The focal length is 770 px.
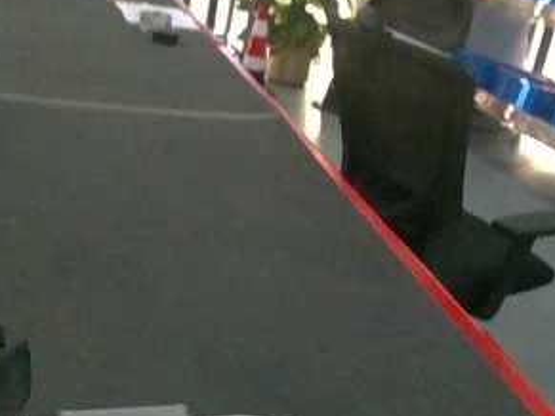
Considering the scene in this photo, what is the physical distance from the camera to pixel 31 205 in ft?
3.177

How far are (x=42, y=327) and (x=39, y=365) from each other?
0.061m

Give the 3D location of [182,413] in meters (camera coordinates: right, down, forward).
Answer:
(-0.051, 0.109, 0.415)

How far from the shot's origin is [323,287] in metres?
0.917

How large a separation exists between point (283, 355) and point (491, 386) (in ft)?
0.712

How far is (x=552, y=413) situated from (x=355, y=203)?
474 millimetres

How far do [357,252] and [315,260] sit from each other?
0.229 feet

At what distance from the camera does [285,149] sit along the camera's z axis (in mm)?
1332

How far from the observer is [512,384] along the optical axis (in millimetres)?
804

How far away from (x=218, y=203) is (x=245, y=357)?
354mm

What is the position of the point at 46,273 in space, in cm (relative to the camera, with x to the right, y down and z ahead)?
(-24.9, 7.0, 82.9)

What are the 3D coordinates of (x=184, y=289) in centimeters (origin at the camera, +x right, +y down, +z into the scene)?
(-10.4, 8.9, 85.3)

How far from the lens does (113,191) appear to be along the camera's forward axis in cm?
105.1

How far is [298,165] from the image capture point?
4.176 feet

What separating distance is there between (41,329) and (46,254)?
0.482ft

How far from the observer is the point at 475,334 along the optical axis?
0.871m

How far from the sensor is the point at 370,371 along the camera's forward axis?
780mm

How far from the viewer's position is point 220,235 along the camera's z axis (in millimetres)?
988
